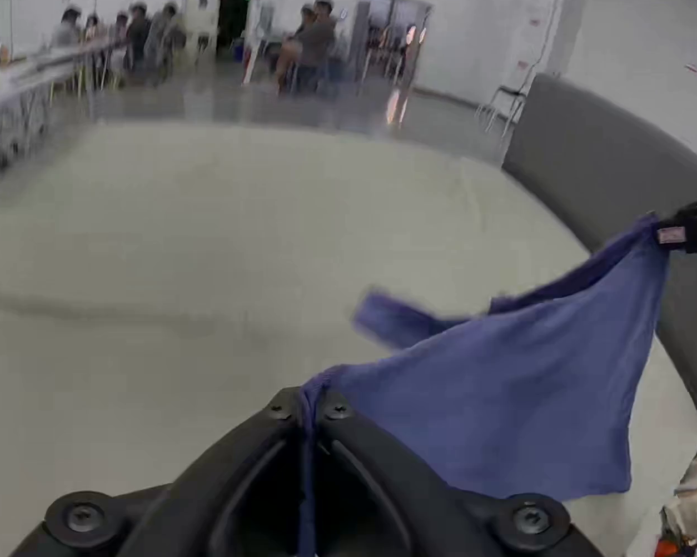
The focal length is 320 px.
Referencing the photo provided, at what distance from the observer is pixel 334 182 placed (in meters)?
0.85

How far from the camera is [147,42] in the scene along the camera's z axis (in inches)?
105.04

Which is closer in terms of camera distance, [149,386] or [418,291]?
[149,386]

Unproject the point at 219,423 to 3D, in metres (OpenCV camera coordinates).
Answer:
(-0.150, 0.180, 0.338)

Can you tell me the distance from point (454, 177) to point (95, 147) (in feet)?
4.18

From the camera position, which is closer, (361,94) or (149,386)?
(149,386)

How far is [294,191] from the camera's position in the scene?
76.3 cm

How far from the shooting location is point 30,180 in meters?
0.54

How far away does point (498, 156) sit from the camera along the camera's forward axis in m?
3.74

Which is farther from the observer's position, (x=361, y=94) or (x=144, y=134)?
(x=361, y=94)

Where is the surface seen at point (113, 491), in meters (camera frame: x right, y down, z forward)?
(-0.246, 0.249, 0.233)

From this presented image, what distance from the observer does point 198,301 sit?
1.495 ft

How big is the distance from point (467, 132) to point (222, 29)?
5096mm

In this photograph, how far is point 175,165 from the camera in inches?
29.23

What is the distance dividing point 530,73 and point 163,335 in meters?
8.50

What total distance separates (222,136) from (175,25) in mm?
4395

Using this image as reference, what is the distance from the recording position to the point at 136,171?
0.68 metres

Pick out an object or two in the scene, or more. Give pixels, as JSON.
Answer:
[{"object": "shirt", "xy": [520, 390]}]
